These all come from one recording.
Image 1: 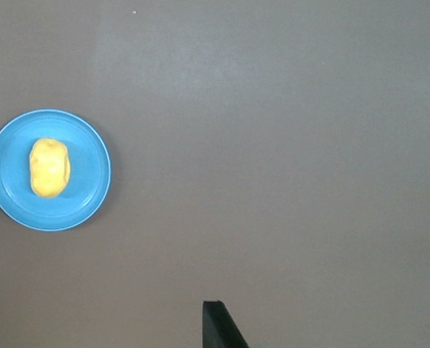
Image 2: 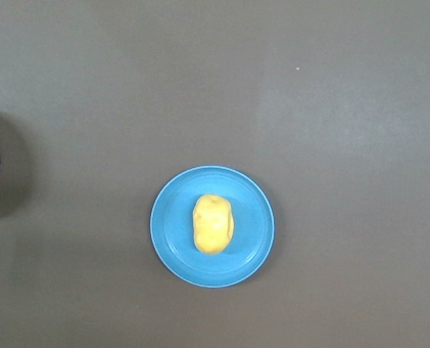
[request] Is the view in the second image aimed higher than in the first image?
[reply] yes
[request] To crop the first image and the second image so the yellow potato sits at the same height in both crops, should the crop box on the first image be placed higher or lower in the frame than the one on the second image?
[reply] higher
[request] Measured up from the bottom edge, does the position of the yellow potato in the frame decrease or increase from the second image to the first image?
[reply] increase
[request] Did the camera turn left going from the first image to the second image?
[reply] yes
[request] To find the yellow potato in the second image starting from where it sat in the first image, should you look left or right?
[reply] right
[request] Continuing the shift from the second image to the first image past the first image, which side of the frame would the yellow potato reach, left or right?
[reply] left
